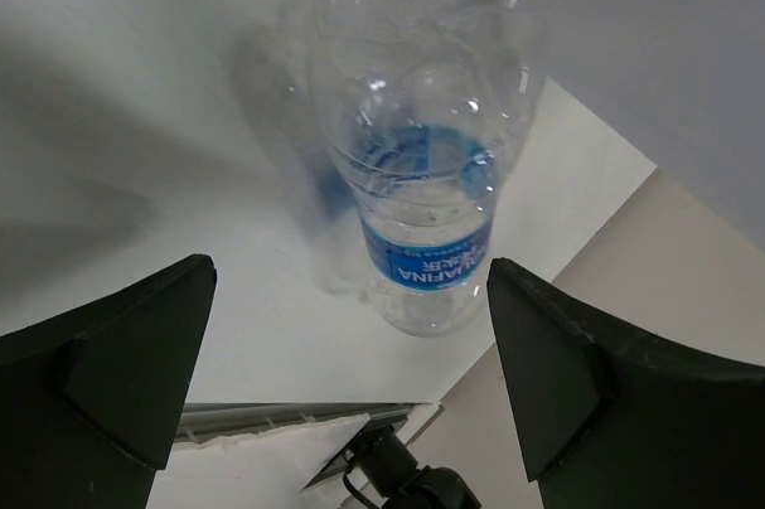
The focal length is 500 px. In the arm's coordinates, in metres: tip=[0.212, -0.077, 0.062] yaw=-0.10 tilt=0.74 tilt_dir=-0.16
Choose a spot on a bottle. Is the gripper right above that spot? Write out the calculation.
Bottle: at (421, 207)
Spot straight below the gripper: (251, 171)
Offset right in the image ≈ 0.043 m
Offset up in the image ≈ -0.016 m
Image right, in the arm's axes = (cos(yaw), sin(yaw)) = (cos(-0.10), sin(-0.10)) = (0.995, -0.100)
Image up, in the arm's axes = (-sin(yaw), cos(yaw)) = (0.100, 0.995)
Move = offset right × image right + offset up × image up = 0.043 × (0.995, -0.100) + (-0.016) × (0.100, 0.995) = (0.041, -0.020) m
Goal = tip + move = (0.212, -0.077) + (0.041, -0.020) = (0.253, -0.097) m
Distance to move = √(0.041² + (-0.020)²) = 0.046 m
Lined up (within 0.02 m)? 0.046 ≥ 0.02, so no
